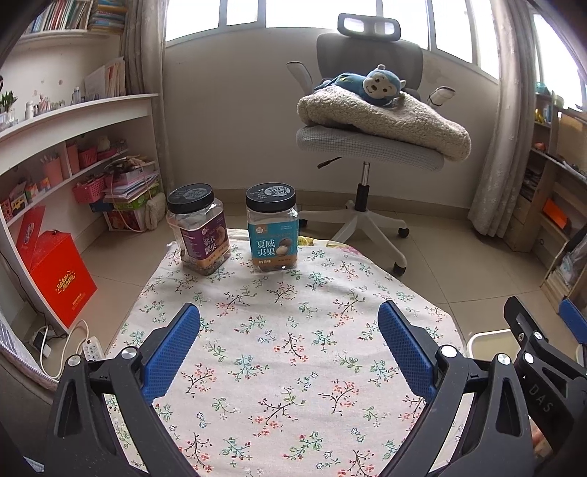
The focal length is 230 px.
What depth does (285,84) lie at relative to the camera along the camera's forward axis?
968 mm

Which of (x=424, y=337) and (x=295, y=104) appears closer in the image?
(x=424, y=337)

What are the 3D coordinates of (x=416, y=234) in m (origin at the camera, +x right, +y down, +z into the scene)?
(0.689, -0.045, 1.086)

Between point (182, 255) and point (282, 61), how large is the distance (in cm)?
108.0

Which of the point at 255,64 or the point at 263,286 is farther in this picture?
the point at 255,64

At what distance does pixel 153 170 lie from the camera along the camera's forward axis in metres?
1.104

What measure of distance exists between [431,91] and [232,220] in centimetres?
138.3

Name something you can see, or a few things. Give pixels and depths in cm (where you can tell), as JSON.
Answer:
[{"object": "red box", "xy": [59, 272]}, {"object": "floral tablecloth", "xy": [286, 330], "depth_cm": 34.7}]

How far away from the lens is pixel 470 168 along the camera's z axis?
108.6cm

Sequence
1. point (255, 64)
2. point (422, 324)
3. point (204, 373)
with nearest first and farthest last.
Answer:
1. point (204, 373)
2. point (422, 324)
3. point (255, 64)

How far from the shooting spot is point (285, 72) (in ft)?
3.056

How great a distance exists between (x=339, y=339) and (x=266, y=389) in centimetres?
13.8

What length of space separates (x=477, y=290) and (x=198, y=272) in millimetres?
1076

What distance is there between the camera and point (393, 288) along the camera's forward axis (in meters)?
0.461

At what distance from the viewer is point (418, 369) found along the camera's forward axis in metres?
0.066

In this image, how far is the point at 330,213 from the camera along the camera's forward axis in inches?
39.38

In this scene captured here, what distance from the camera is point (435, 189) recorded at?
120.8cm

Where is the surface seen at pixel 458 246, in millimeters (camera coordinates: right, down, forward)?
(942, 21, 1001)
